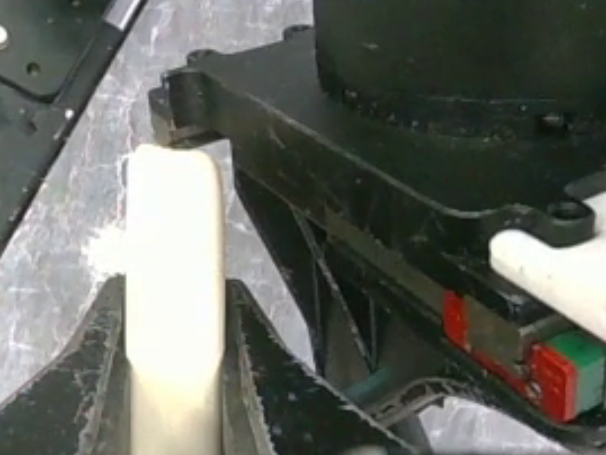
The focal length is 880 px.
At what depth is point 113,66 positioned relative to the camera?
40.2cm

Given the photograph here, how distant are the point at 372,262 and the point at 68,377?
0.145 ft

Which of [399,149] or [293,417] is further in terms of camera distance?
[399,149]

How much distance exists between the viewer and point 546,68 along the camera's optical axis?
0.11m

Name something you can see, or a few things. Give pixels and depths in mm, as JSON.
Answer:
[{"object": "phone", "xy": [176, 435], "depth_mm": 101}]

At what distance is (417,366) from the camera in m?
0.17

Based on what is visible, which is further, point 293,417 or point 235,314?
point 235,314

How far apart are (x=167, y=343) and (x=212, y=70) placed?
61mm

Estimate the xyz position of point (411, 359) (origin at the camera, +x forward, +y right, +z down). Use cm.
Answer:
(17.0, 2.0, 2.4)

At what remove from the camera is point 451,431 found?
42.4 centimetres

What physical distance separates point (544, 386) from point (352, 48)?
52 mm

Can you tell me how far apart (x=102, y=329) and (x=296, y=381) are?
0.105 feet

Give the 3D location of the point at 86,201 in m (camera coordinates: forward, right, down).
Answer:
(0.386, -0.097, -0.011)

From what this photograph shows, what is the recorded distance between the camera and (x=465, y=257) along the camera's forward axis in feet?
0.33

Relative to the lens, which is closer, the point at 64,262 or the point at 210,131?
the point at 210,131

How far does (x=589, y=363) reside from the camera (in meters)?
0.09

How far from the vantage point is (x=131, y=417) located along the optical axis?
3.99 inches

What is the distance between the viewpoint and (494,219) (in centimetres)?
10.0
